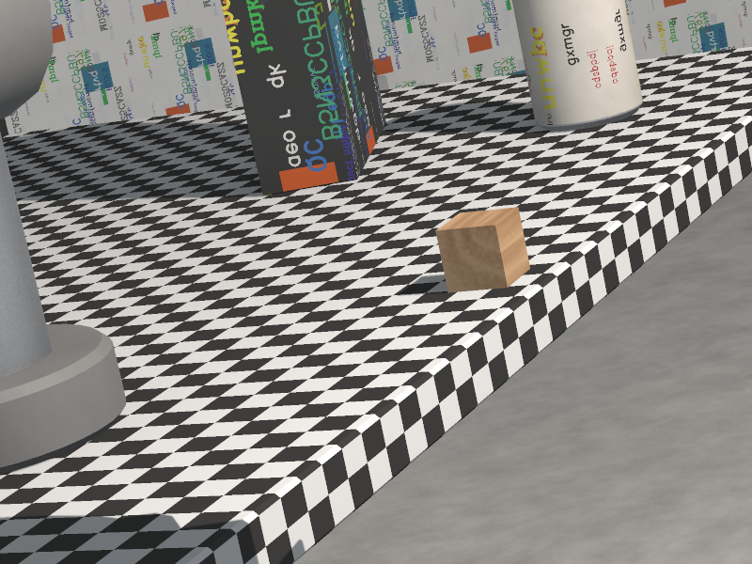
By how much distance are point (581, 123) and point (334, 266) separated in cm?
27.1

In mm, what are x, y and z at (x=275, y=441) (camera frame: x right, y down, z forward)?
(-41, 65, 1115)

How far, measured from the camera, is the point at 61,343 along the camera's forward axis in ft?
3.953

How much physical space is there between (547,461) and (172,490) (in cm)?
205.9

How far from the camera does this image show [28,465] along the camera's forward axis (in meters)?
1.153

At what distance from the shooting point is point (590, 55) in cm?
160.3

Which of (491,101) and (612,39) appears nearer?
(612,39)

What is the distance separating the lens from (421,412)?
1.158m

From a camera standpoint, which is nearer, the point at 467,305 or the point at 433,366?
the point at 433,366

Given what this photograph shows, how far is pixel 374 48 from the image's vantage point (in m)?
4.654

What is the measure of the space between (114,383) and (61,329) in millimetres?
56

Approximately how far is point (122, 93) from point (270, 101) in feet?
9.864

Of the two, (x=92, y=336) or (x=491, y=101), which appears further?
(x=491, y=101)

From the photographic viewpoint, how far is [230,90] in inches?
181.68

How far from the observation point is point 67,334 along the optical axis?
1220mm

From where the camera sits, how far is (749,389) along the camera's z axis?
10.571 ft

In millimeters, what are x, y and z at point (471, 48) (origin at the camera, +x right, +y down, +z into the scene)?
(165, -404, 4690)
